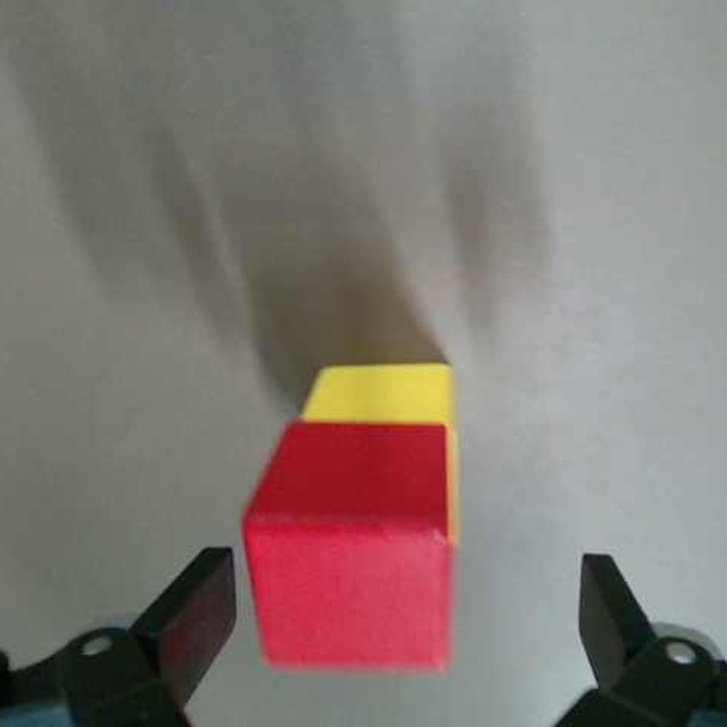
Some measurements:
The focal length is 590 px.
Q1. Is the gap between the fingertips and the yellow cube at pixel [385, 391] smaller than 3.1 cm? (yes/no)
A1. No.

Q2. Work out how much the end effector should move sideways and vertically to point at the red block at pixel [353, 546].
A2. Left: 1.0 cm and up: 2.6 cm.

